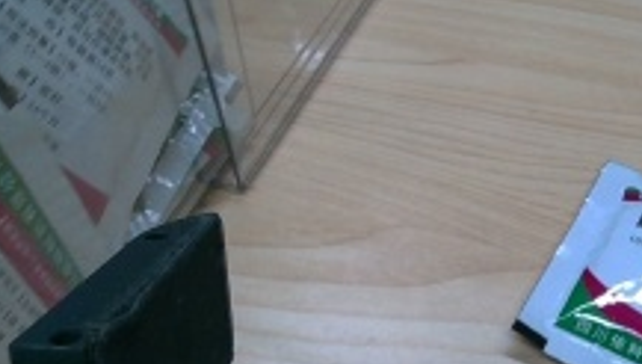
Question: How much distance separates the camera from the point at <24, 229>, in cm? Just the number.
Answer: 15.1

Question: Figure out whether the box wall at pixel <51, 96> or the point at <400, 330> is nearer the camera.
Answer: box wall at pixel <51, 96>

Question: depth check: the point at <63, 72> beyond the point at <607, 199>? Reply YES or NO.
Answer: NO

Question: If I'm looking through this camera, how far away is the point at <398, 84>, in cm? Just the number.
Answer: 26.2

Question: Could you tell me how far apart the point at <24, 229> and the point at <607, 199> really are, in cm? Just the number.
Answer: 16.6

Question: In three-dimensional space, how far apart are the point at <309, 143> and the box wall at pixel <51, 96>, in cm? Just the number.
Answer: 10.6

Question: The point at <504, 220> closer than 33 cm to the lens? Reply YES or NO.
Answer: YES

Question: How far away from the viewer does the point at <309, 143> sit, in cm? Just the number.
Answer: 24.2

